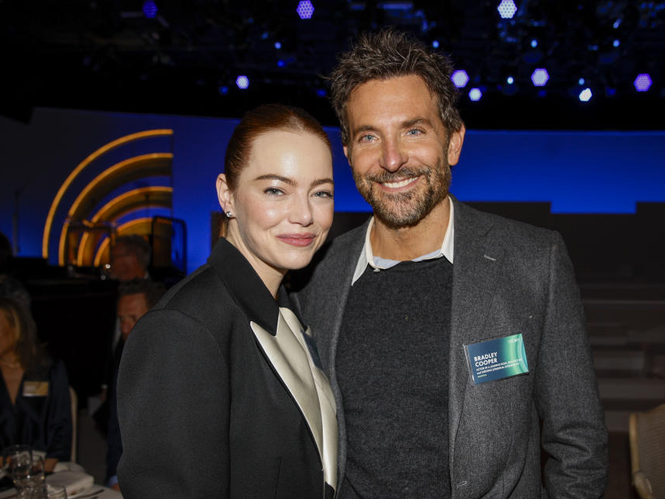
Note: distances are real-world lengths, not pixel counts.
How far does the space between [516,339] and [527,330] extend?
4 cm

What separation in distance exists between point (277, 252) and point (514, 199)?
6479 millimetres

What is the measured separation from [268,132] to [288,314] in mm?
522

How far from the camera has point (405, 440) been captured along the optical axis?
4.81 ft

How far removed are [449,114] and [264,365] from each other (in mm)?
994

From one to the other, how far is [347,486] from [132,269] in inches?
129

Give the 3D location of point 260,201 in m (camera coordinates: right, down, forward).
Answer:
(-0.18, -0.12, 1.26)

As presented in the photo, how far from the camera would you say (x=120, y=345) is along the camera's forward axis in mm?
3213

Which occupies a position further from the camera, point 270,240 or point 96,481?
point 96,481

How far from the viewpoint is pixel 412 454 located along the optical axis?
4.79 ft

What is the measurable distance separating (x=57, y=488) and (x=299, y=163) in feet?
5.71

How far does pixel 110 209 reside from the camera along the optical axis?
12969 mm

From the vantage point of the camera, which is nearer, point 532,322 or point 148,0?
point 532,322

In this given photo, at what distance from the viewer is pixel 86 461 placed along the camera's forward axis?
4.83 meters

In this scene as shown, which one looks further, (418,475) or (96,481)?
(96,481)

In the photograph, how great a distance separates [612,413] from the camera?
561 centimetres

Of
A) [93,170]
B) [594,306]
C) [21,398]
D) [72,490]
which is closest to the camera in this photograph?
[72,490]

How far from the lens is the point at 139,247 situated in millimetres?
4343

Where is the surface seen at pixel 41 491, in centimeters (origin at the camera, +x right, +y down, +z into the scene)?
(-111, 92, 198)

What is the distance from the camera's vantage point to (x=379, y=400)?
1.50 metres

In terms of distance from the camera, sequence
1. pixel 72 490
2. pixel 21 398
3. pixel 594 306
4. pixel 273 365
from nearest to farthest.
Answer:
pixel 273 365 < pixel 72 490 < pixel 21 398 < pixel 594 306

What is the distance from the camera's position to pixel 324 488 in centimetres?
128

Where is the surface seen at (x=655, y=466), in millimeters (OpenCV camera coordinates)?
(1686, 1134, 2625)
